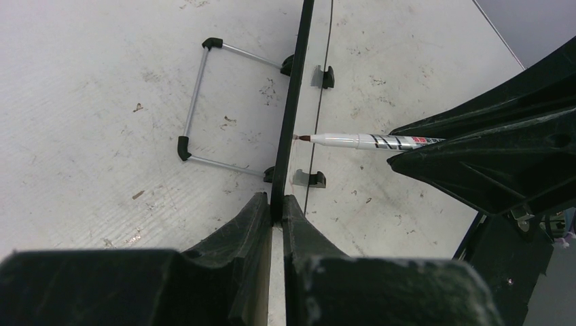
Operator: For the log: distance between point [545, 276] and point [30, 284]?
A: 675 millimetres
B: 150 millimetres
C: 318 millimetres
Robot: A
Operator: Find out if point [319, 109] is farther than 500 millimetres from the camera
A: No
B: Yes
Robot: A
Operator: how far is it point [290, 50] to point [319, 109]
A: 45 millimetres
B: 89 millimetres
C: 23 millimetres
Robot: B
